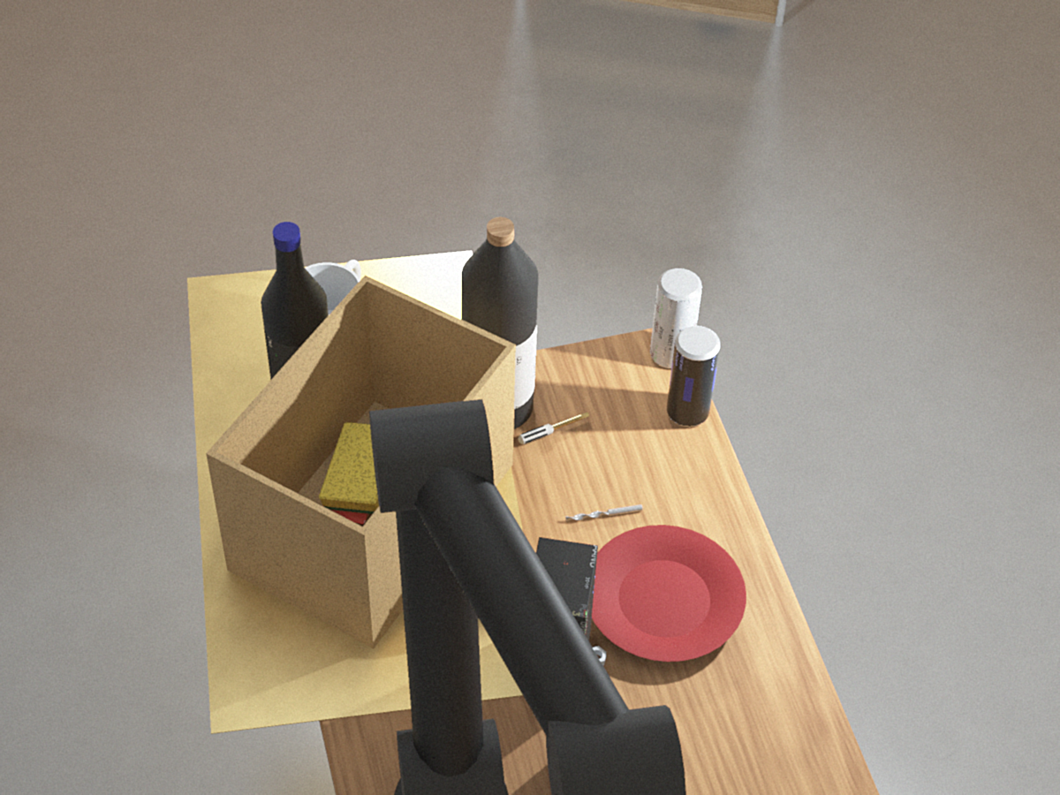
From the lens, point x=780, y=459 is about 310 centimeters away.
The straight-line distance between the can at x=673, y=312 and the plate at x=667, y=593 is 35 centimeters.
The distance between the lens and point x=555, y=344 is 325 centimeters.
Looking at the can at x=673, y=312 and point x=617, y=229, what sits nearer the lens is the can at x=673, y=312.
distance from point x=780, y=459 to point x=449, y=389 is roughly 104 centimeters
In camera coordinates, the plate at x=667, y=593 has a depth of 214 centimeters.
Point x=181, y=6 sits 379 centimeters from the camera.
